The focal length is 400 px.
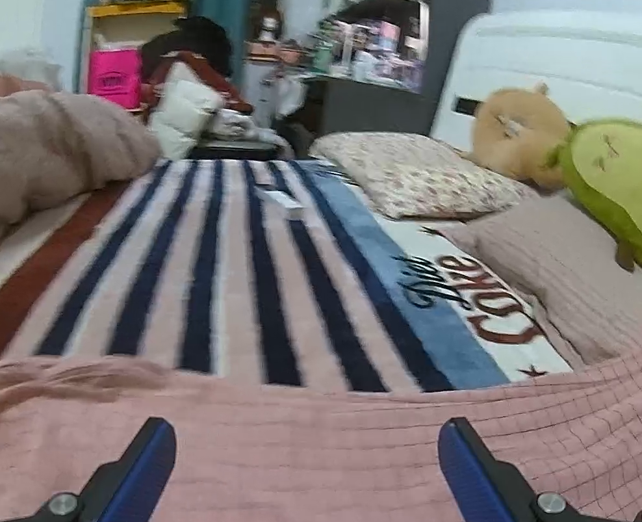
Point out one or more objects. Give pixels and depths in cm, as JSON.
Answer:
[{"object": "blanket", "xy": [231, 266], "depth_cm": 49.4}, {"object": "pink pants", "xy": [310, 461], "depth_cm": 21.6}]

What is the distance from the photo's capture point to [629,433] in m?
0.228

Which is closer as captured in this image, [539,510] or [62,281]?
[539,510]

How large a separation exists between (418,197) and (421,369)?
0.463 m

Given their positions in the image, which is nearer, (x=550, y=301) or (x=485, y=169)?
(x=550, y=301)

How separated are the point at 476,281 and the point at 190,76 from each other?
1.601 m

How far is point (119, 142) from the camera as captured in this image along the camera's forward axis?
71.5cm

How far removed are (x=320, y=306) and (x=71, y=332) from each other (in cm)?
26.1

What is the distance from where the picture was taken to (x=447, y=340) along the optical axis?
1.298 ft

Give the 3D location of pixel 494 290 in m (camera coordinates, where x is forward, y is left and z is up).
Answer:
(0.505, -0.237, -0.035)

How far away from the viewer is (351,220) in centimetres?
71.0

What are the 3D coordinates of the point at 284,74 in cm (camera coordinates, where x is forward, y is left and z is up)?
(242.0, 22.5, 123.9)

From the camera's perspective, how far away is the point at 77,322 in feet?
1.107

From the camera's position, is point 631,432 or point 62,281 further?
point 62,281

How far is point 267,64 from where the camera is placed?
8.301ft

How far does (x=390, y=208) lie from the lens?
733mm

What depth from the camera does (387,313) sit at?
0.435m

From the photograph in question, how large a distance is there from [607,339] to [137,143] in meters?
0.908
